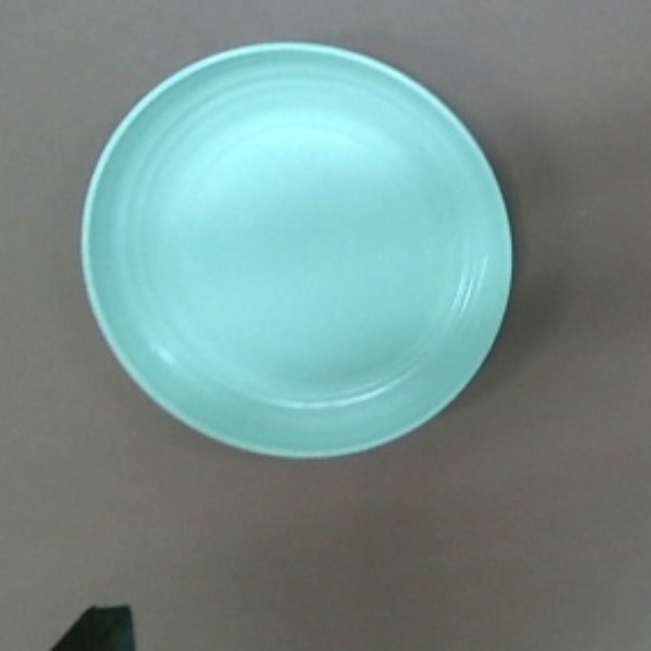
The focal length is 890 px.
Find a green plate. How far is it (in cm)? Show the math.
Position in the image: (298, 247)
Opposite edges: (83, 250), (510, 250)
Span in pixels = 510 - 83 = 427 px
Physical span ~ 19.7 cm
Distance from the camera = focal length * physical span / span in pixels = 890 * 19.7 / 427 = 41.1 cm
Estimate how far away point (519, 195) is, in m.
0.429
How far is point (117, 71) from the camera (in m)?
0.406
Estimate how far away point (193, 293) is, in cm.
43.0
